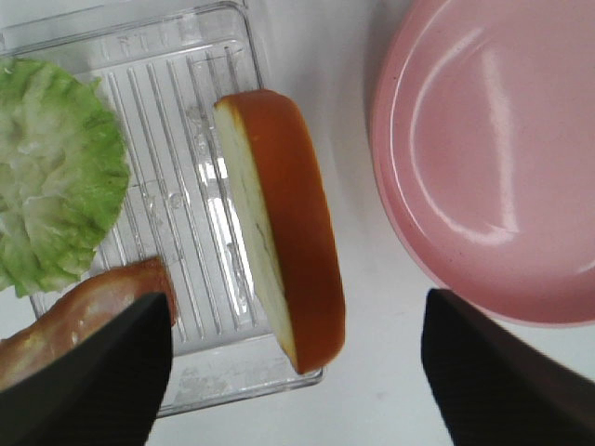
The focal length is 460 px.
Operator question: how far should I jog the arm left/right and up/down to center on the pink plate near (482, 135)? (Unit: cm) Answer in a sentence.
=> Move 10.8 centimetres right and 1.5 centimetres up to align with the pink plate near (482, 135).
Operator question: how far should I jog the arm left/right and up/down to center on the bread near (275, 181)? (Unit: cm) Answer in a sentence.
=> Move 0.5 centimetres left and 3.2 centimetres up to align with the bread near (275, 181).
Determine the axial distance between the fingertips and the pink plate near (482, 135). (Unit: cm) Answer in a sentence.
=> The pink plate near (482, 135) is 15.5 centimetres ahead.
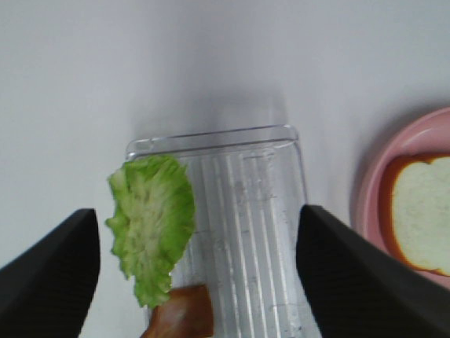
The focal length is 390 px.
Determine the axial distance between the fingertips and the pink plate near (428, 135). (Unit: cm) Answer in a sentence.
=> The pink plate near (428, 135) is 21.6 centimetres ahead.
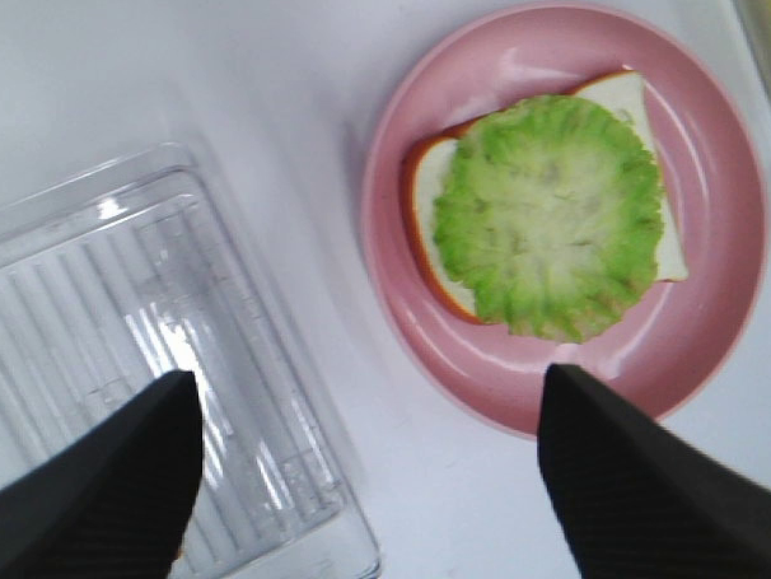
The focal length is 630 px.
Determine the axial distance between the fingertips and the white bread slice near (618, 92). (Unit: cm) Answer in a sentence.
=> The white bread slice near (618, 92) is 21.0 centimetres ahead.
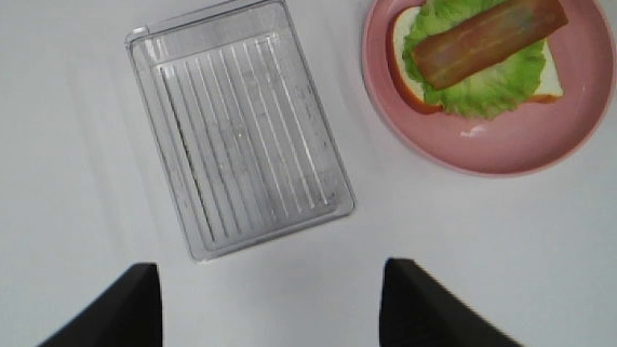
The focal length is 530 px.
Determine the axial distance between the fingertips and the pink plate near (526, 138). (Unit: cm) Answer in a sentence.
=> The pink plate near (526, 138) is 32.6 centimetres ahead.
